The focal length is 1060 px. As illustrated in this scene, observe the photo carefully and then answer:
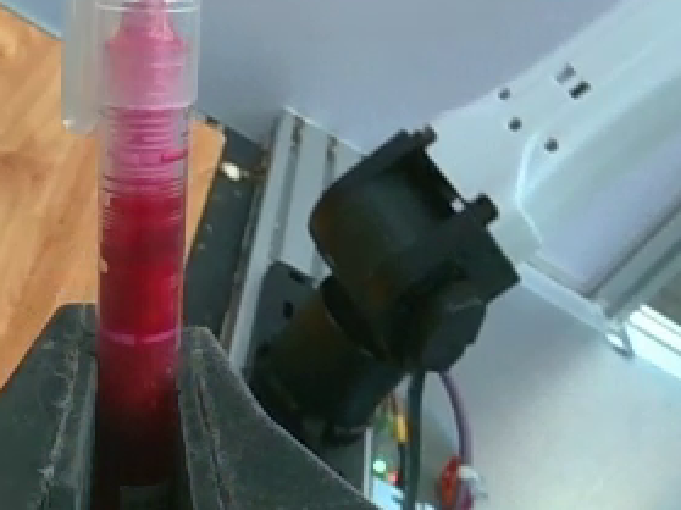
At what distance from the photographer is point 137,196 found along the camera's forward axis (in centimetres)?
10.9

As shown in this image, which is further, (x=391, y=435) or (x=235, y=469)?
(x=391, y=435)

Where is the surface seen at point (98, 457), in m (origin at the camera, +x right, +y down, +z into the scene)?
(-0.026, 0.022, 0.113)

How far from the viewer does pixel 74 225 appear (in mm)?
559

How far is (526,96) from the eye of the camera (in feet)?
1.570

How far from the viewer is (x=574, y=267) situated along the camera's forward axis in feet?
2.809

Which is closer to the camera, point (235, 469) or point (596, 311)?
point (235, 469)

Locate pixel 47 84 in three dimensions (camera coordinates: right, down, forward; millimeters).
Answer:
(-186, -108, 646)

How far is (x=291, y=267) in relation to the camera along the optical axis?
64.8 centimetres

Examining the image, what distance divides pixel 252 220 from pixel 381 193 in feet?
0.715

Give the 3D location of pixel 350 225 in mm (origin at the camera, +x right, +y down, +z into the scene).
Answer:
(2, -13, 482)

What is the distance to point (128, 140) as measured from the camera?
10.7 centimetres

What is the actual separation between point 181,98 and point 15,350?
38.8cm

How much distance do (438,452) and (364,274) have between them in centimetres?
17.0

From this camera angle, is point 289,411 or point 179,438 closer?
point 179,438

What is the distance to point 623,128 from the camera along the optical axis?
46.9 centimetres

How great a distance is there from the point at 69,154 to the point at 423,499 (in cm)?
27.5

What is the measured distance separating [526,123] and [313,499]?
1.325 feet

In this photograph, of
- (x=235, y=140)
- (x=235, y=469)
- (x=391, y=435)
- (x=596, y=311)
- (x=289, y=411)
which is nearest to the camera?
(x=235, y=469)

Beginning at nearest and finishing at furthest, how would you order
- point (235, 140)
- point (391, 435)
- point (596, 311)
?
point (391, 435), point (235, 140), point (596, 311)

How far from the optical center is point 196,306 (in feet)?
1.933

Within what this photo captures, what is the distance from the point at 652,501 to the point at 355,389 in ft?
0.889

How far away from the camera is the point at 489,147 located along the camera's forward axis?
47.4cm
